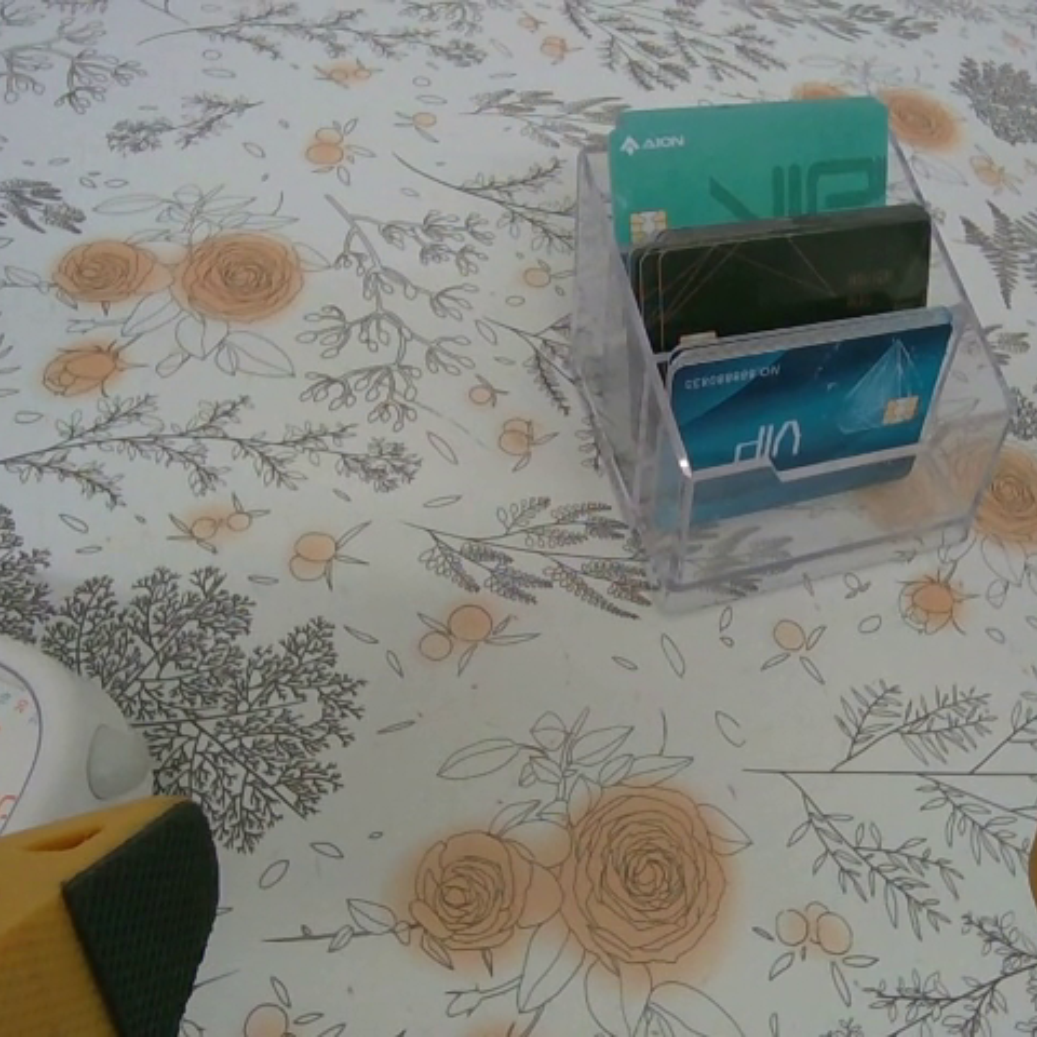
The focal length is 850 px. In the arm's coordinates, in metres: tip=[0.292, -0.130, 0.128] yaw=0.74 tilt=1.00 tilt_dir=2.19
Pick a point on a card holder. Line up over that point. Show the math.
Card holder: at (776, 517)
Going straight down, the gripper lands at: (532, 942)
Offset right in the image ≈ 0.070 m
Offset up in the image ≈ 0.117 m
Image right, in the arm's axes = (cos(yaw), sin(yaw)) = (cos(0.74), sin(0.74)) = (0.738, 0.674)
Image up, in the arm's axes = (-sin(yaw), cos(yaw)) = (-0.674, 0.738)
Move = offset right × image right + offset up × image up = 0.070 × (0.738, 0.674) + 0.117 × (-0.674, 0.738) = (-0.027, 0.134) m
Target = tip + move = (0.292, -0.130) + (-0.027, 0.134) = (0.265, 0.004) m
Distance to move = √((-0.027)² + 0.134²) = 0.137 m
Lined up already (within 0.02 m)? 0.137 ≥ 0.02, so no
